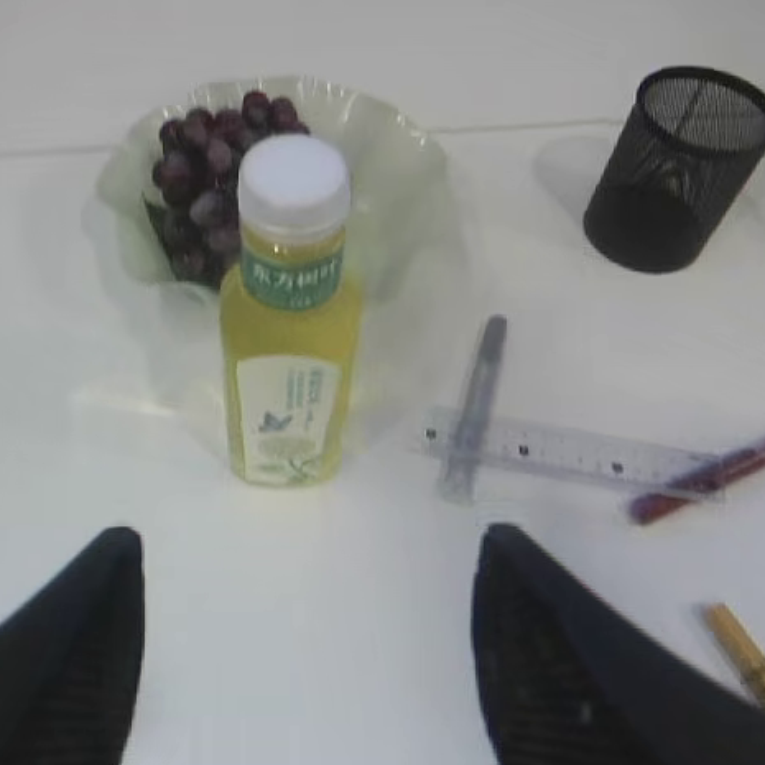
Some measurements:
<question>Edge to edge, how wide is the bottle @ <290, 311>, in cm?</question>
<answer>About 6.0 centimeters.</answer>
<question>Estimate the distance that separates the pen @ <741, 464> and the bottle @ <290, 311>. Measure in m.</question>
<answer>About 0.282 meters.</answer>
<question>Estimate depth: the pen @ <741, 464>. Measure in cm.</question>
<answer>About 44.4 centimeters.</answer>
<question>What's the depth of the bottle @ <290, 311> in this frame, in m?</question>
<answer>About 0.325 meters.</answer>
